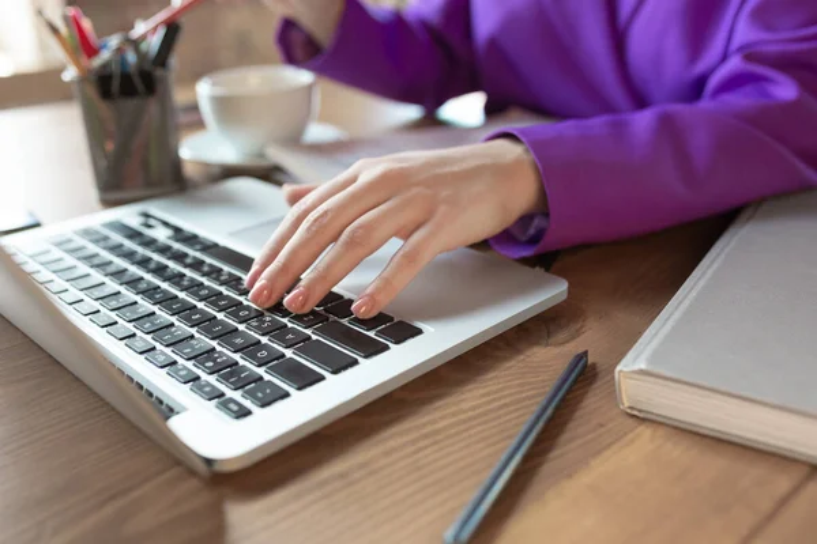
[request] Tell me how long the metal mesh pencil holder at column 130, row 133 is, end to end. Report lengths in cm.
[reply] 10.0 centimetres.
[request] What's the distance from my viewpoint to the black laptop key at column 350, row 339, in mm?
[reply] 673 millimetres.
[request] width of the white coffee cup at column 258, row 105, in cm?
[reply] 9.6 centimetres.
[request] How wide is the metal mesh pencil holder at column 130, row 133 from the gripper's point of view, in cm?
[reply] 6.9 centimetres.
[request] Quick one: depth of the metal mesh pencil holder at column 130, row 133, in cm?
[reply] 91.6 centimetres.
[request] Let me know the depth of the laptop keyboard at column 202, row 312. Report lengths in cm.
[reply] 70.3 centimetres.
